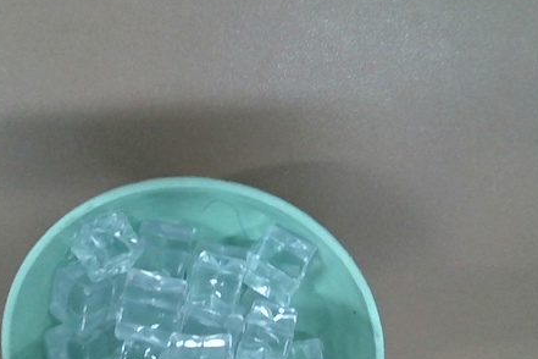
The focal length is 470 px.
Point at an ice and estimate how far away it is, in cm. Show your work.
Location: (106, 249)
Edges: (80, 260), (133, 233)
Span in pixels = sqrt((133 - 80)**2 + (260 - 233)**2) = 59 px
Actual span ~ 2.3 cm
Depth = focal length * actual span / span in pixels = 470 * 2.3 / 59 = 18.3 cm
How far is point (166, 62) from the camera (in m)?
0.192
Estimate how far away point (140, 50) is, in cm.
19.1
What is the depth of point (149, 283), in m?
0.190
